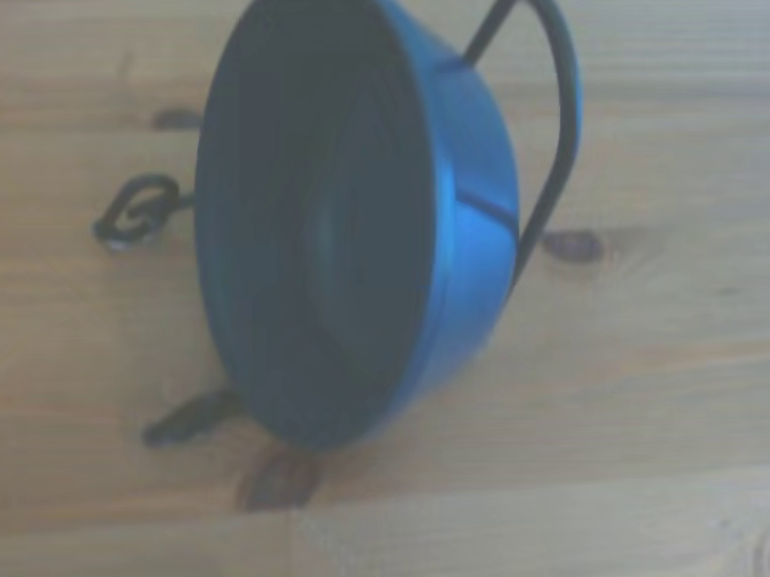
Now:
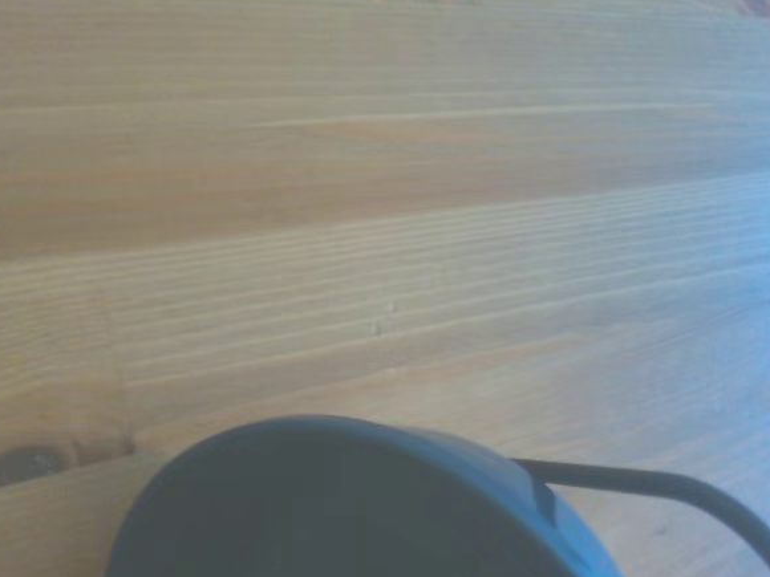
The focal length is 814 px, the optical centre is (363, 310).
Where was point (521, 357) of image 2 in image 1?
[586, 122]
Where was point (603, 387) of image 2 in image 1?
[673, 159]
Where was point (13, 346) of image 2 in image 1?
[176, 57]
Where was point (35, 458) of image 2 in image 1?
[178, 126]
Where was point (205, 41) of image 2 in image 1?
out of view
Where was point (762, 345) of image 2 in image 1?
out of view
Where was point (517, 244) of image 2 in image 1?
[601, 33]
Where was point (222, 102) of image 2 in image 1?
out of view
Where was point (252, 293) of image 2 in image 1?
hidden
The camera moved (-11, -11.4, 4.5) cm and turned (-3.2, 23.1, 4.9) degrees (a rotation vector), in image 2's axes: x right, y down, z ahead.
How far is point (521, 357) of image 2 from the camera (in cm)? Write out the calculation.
Match in image 1: (586, 122)
Lens distortion: small
Without the rotation = (586, 122) rotated by (3.2, -23.1, -4.9) degrees = (234, 74)
Shift in x = 234 - 521 = -287 px
Pixels from centre = 234 - 363 = -129 px
Depth = (focal length * move right - pixels from centre * move ahead) / shift = (814 * (-11) - (-129) * 4.5) / (-287) = (-8954 - (-580.5)) / (-287) = -8373.5 / (-287) = 29.2 cm
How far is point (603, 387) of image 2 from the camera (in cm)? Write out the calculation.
Match in image 1: (673, 159)
Lens distortion: small
Without the rotation = (673, 159) rotated by (3.2, -23.1, -4.9) degrees = (318, 111)
Shift in x = 318 - 603 = -285 px
Pixels from centre = 318 - 363 = -45 px
Depth = (focal length * move right - pixels from centre * move ahead) / shift = (814 * (-11) - (-45) * 4.5) / (-285) = (-8954 - (-202.5)) / (-285) = -8751.5 / (-285) = 30.7 cm
